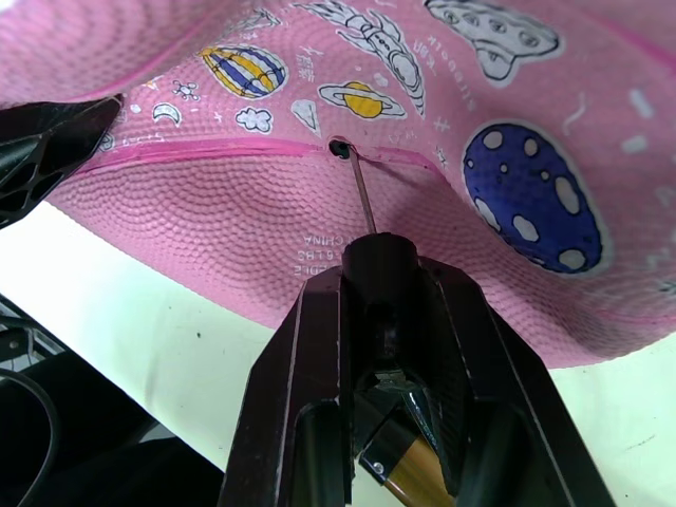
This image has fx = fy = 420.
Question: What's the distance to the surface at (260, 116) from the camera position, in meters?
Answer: ~0.107 meters.

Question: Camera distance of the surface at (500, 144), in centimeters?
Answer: ~6.3 centimeters.

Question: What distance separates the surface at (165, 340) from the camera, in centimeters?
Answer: ~27.9 centimeters.

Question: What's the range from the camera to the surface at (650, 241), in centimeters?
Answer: ~5.4 centimeters.

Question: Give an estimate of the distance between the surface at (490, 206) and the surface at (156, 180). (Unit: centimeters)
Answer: ~9.2 centimeters.

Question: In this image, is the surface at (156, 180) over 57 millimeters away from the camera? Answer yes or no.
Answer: Yes.

